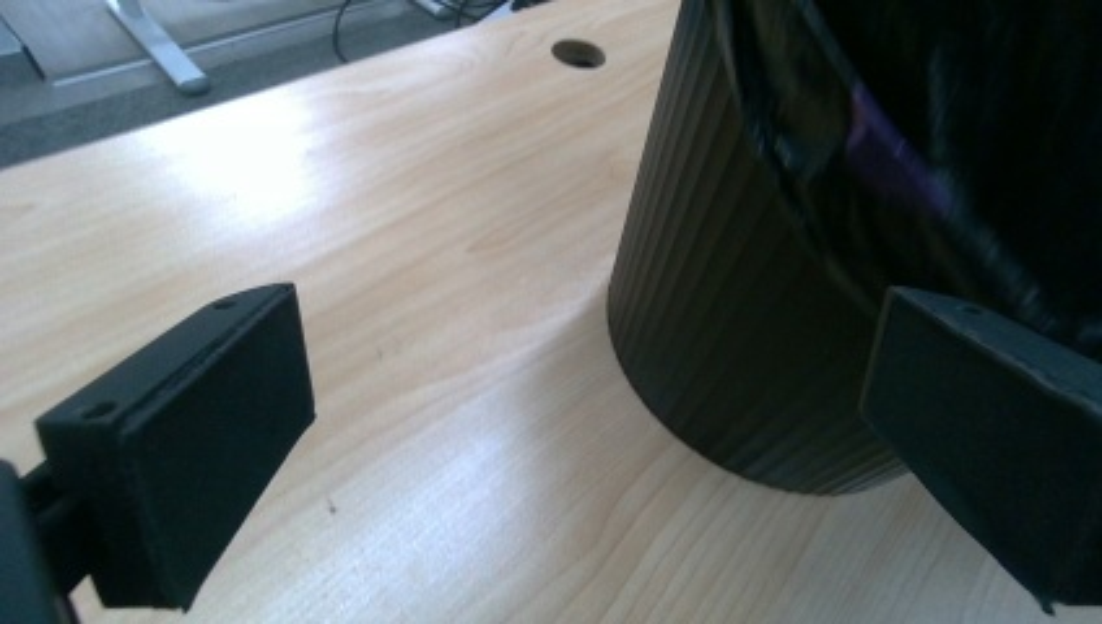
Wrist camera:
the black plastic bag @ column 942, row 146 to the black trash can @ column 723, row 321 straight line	10.0cm
